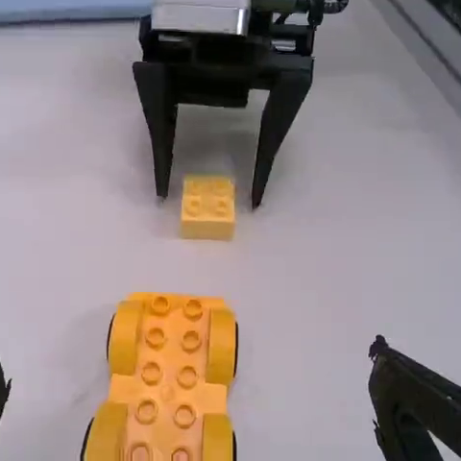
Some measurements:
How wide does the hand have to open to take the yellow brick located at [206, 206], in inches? 1.3 in
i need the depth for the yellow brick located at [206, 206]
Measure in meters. 0.227 m
